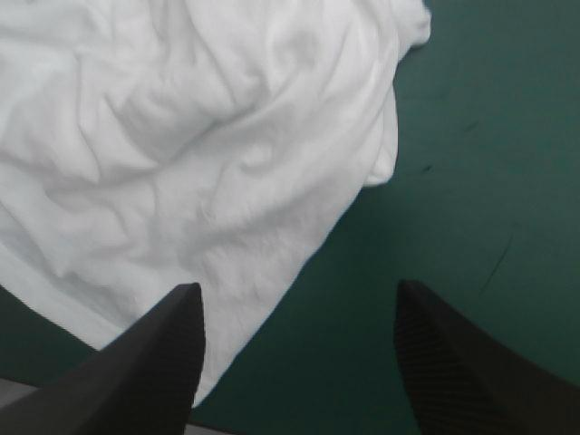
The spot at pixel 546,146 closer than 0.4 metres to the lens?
Yep

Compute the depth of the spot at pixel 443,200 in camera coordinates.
0.244 metres

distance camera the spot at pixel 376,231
0.250 metres

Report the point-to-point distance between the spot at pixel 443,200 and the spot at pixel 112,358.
0.201 metres

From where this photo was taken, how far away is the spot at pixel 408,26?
0.234 metres

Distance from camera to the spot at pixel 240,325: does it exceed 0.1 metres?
Yep

